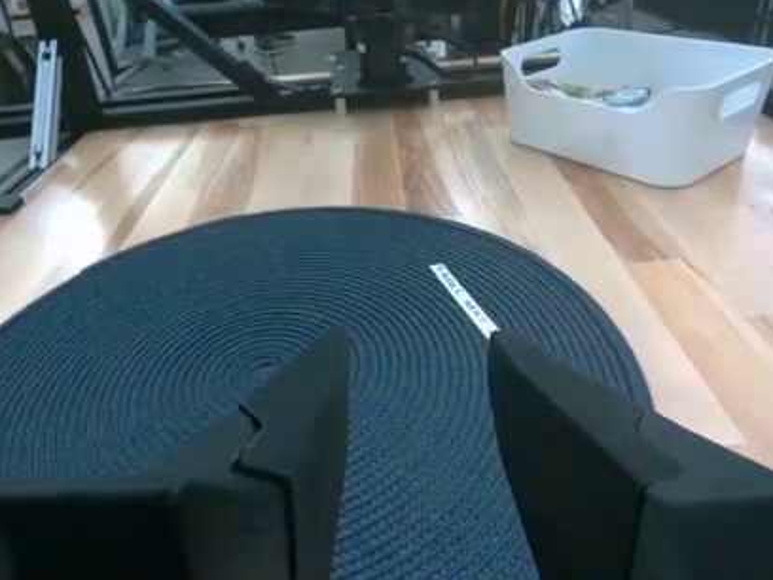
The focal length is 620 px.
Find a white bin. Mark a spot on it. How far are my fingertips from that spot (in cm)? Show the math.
Where the fingertips would meet: at (422, 352), depth ≈ 10.9 cm
White bin: at (664, 137), depth ≈ 45.7 cm
Forward = object depth - fingertip depth = 45.7 - 10.9 = 34.8 cm
Right of the fingertips ≈ 21.5 cm
Down from the fingertips ≈ -10.0 cm
Total distance = √(forward² + right² + down²) = √(34.8² + 21.5² + (-10.0)²) = 42.1 cm
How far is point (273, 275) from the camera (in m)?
0.408
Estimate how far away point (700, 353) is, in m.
0.310
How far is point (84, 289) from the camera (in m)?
0.414
